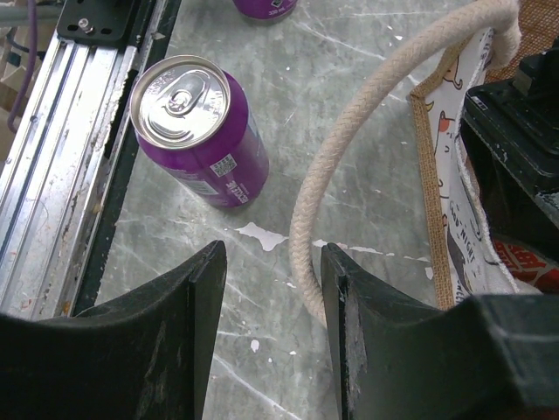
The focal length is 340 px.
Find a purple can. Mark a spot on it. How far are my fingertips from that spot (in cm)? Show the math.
Where the fingertips would meet: pixel (278, 246), depth: about 14.9 cm
Purple can: pixel (190, 117), depth: about 17.5 cm
Forward = object depth - fingertip depth = 17.5 - 14.9 = 2.6 cm
Right of the fingertips: about -4.6 cm
Down from the fingertips: about -6.3 cm
Distance = sqrt(forward^2 + right^2 + down^2) = sqrt(2.6^2 + (-4.6)^2 + (-6.3)^2) = 8.2 cm
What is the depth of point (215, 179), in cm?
20.5
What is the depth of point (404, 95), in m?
0.290
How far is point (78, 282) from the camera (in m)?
0.287
